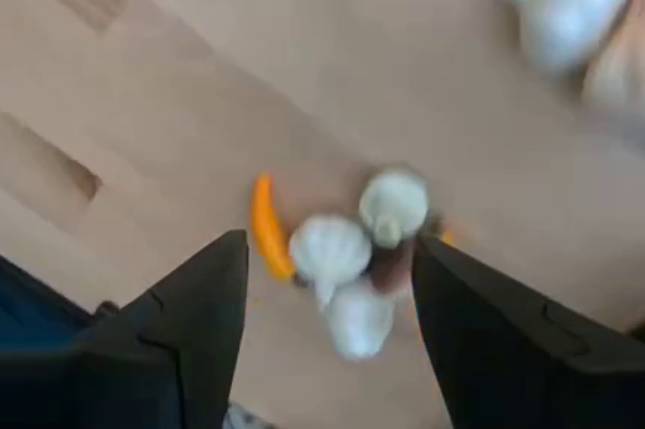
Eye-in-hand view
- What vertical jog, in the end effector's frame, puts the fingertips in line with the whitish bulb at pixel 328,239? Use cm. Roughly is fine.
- It's 5 centimetres down in the gripper's frame.
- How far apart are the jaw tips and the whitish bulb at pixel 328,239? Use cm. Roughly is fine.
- Something like 11 centimetres.
